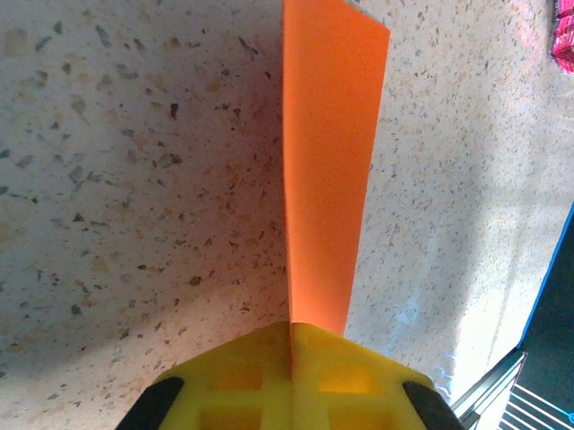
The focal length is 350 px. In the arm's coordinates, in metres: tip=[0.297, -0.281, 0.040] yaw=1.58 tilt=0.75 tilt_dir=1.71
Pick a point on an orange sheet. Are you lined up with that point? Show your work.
Orange sheet: at (327, 178)
Going straight down, the gripper lands at: (230, 295)
Offset right in the image ~ 0.042 m
Offset up in the image ~ 0.031 m
Image right, in the arm's axes = (cos(yaw), sin(yaw)) = (cos(1.58), sin(1.58)) = (-0.009, 1.000)
Image up, in the arm's axes = (-sin(yaw), cos(yaw)) = (-1.000, -0.009)
Move = offset right * image right + offset up * image up = 0.042 * (-0.009, 1.000) + 0.031 * (-1.000, -0.009) = (-0.031, 0.042) m
Target = tip + move = (0.297, -0.281) + (-0.031, 0.042) = (0.266, -0.239) m
Distance to move = sqrt((-0.031)**2 + 0.042**2) = 0.052 m
Lined up (within 0.02 m)? 0.052 >= 0.02, so no
